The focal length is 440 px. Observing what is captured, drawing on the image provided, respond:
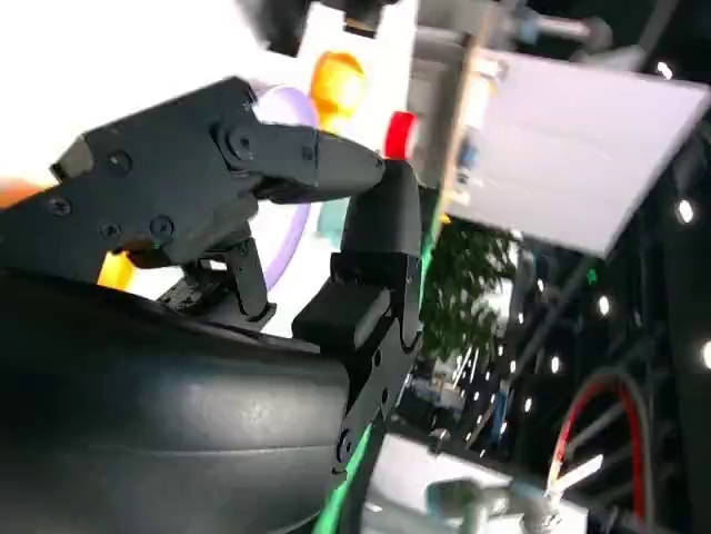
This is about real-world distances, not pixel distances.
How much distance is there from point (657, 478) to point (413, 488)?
254.9 centimetres

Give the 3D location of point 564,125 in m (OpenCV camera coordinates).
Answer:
(1.035, -0.722, 2.142)

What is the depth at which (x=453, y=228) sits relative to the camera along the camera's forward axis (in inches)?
158.25

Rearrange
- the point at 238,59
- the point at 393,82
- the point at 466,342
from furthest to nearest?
the point at 466,342, the point at 393,82, the point at 238,59

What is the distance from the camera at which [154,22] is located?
22.8 cm

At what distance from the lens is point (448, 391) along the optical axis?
16.234ft

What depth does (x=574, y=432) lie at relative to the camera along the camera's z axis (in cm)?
496.4

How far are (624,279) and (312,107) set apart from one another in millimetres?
5055

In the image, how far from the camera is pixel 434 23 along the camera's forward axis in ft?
7.362

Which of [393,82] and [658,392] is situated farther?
[658,392]

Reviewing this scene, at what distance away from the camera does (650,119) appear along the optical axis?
200.7cm

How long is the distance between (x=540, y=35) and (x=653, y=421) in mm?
3191

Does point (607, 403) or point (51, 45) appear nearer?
point (51, 45)

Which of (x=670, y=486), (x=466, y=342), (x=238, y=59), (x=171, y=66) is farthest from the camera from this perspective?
(x=466, y=342)

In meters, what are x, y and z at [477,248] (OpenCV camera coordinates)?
(1.128, -0.207, 4.060)

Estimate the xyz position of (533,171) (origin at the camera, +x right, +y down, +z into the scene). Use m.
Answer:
(0.968, -0.539, 2.363)

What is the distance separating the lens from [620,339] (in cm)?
442.5

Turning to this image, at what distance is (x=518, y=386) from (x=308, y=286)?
17.021 ft

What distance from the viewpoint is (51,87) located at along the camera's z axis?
185 mm

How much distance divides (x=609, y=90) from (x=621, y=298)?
3.288 meters

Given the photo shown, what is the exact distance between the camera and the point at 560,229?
257.3 cm

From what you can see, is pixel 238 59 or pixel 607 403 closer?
pixel 238 59

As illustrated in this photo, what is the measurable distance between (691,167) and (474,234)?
1815 mm
